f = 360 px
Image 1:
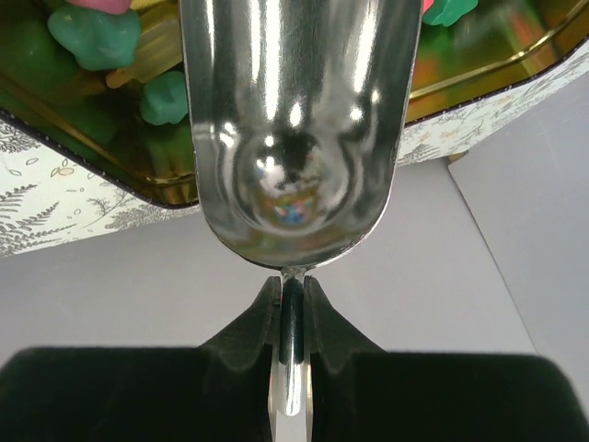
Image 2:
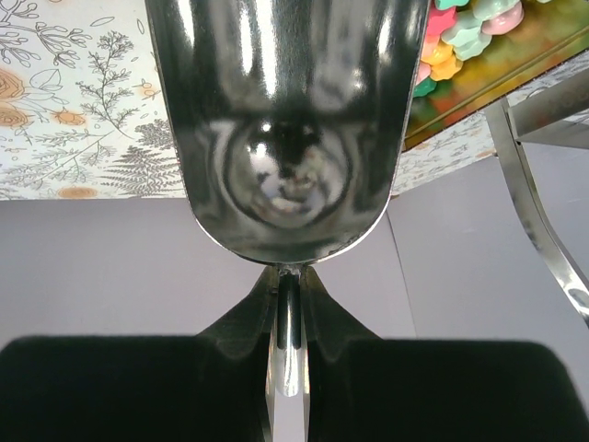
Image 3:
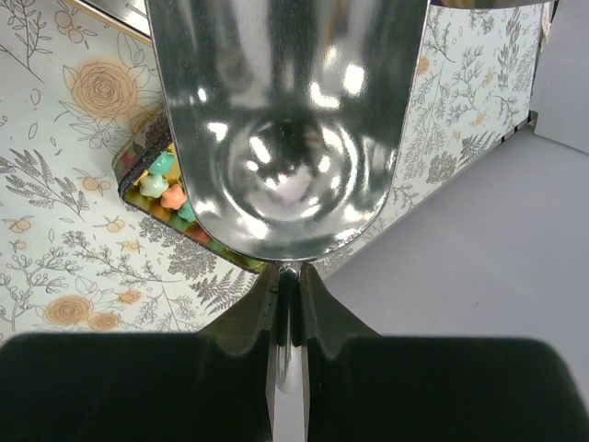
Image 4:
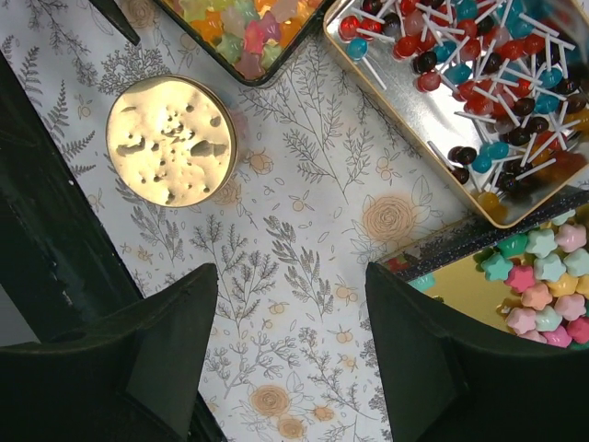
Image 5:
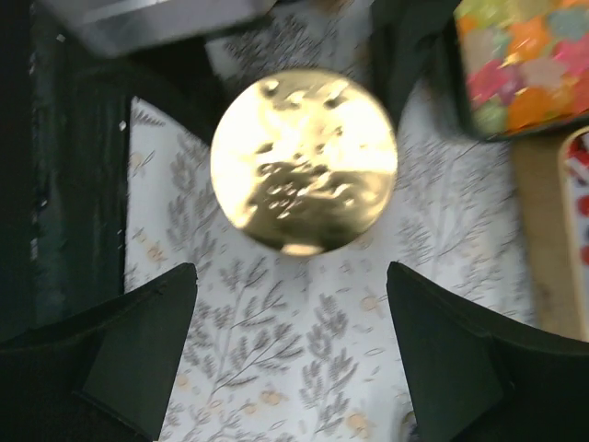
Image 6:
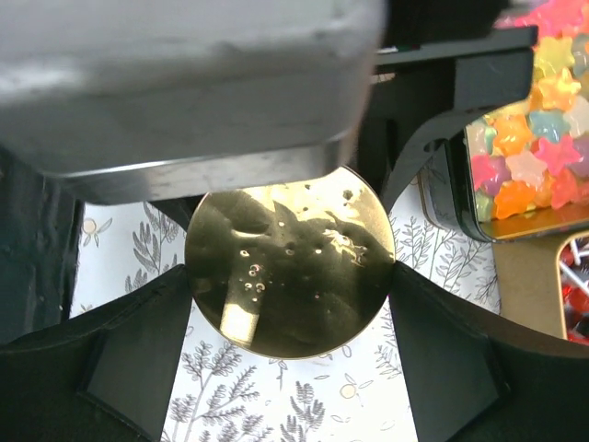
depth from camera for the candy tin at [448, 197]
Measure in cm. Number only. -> 16.2
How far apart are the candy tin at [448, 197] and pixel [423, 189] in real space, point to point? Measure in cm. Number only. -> 4.1
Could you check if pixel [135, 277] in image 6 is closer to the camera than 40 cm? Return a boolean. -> true
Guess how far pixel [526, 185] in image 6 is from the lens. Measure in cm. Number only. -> 19.3
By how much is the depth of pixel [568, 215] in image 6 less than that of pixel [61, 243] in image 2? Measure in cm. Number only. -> 28.6
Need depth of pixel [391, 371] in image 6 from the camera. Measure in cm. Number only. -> 21.6
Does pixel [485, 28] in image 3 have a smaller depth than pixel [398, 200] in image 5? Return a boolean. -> false
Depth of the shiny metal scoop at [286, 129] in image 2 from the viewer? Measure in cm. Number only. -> 9.7
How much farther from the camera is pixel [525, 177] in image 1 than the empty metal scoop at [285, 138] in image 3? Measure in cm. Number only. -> 35.8
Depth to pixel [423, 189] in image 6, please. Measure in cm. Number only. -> 20.2
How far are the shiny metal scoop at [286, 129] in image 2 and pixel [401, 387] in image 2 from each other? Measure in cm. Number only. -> 7.8
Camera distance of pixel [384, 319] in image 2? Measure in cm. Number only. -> 73.5
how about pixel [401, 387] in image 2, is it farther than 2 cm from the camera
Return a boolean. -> true
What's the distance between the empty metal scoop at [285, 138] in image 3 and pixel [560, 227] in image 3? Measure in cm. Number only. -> 55.5
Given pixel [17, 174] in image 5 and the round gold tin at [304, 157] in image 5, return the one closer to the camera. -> round gold tin at [304, 157] in image 5
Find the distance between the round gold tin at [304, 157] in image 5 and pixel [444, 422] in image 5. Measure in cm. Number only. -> 10.7
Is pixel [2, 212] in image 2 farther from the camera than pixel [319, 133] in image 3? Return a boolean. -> true
